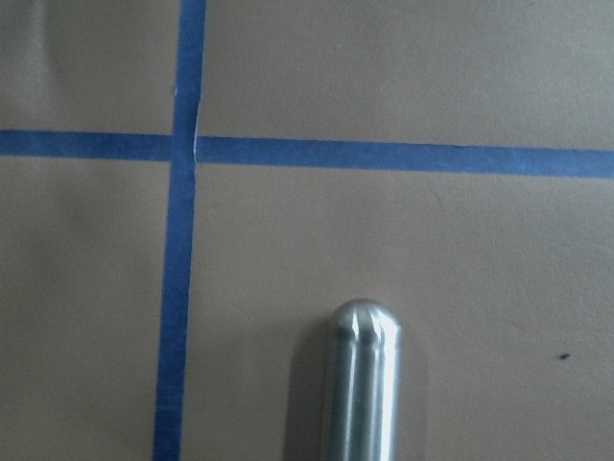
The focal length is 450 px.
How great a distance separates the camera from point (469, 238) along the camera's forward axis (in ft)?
0.510

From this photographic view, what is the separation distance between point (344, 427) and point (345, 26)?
137 mm

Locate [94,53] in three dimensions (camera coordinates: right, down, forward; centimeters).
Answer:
(-7.9, -6.6, 16.5)

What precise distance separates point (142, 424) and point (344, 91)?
138 millimetres

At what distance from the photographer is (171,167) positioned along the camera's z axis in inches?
6.35

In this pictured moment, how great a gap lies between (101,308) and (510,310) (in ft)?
0.473

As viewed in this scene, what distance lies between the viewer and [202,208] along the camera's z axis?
16.0cm

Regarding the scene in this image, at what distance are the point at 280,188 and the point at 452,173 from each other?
0.061 meters

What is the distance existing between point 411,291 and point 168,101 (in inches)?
4.35

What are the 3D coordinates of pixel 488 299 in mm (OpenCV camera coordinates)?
(63, 23, 154)

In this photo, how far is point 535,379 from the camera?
152mm

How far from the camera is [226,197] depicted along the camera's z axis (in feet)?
0.524

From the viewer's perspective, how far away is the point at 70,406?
0.159 meters

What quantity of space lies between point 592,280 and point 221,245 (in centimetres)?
12.9

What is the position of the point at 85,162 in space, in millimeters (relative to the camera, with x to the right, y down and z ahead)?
(-81, -26, 163)

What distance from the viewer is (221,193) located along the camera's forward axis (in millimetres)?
160

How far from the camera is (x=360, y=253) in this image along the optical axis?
157 millimetres

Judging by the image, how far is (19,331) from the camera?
0.161 metres
